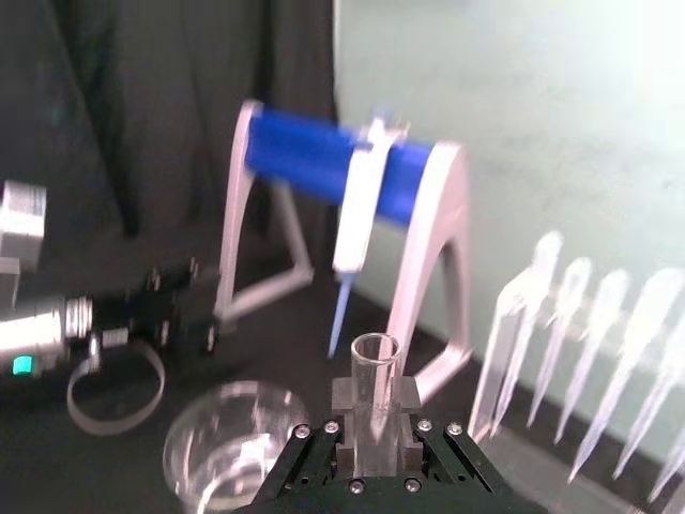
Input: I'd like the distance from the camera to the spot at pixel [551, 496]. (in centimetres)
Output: 36.3 cm
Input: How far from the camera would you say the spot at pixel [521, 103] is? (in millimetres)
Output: 668 mm
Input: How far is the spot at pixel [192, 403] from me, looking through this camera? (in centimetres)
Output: 46.5 cm
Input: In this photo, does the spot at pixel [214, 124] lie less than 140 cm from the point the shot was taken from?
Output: Yep
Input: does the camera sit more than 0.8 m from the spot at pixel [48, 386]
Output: Nope
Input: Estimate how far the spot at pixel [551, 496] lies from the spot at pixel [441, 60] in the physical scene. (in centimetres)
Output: 67.5 cm
